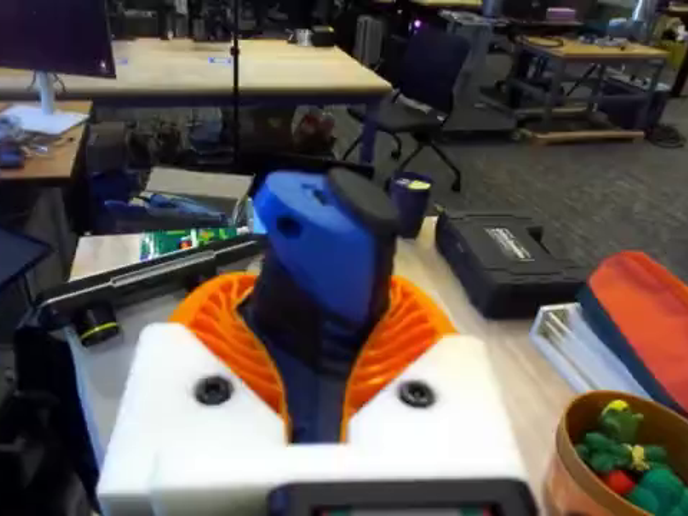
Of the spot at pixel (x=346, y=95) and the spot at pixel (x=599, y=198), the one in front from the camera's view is the spot at pixel (x=346, y=95).
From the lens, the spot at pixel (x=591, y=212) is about 2.99 m away.
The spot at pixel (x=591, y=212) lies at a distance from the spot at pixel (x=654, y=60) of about 1.81 m.
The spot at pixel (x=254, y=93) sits 1.64 m from the camera.
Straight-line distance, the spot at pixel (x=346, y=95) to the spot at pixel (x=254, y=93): 0.31 m.
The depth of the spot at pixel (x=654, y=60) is 4.00 m.
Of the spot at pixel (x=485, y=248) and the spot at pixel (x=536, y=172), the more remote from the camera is the spot at pixel (x=536, y=172).
